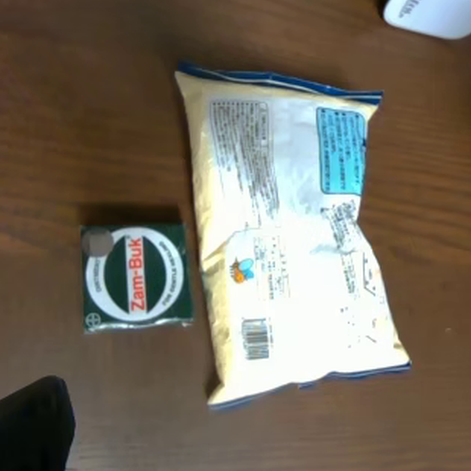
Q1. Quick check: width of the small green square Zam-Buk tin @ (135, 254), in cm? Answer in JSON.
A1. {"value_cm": 6.0}

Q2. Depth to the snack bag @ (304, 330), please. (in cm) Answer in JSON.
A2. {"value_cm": 30.5}

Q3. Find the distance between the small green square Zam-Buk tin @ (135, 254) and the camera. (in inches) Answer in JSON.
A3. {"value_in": 11.6}

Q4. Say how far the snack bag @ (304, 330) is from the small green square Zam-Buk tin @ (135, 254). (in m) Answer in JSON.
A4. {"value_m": 0.112}

